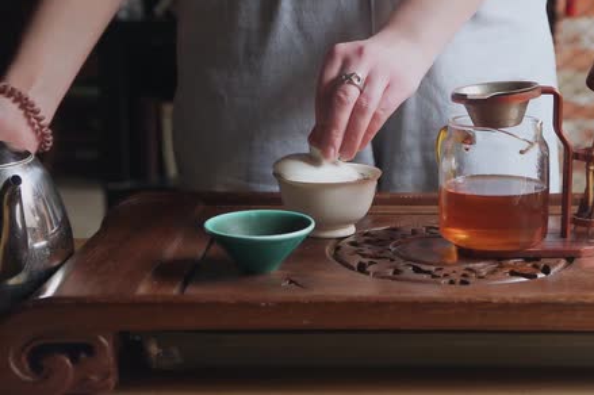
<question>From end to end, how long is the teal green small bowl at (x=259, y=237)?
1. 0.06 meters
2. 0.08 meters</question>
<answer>2</answer>
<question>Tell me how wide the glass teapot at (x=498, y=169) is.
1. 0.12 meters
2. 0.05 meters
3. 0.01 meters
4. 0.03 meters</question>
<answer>1</answer>
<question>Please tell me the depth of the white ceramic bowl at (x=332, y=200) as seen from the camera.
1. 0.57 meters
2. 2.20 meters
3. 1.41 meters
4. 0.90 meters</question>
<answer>3</answer>
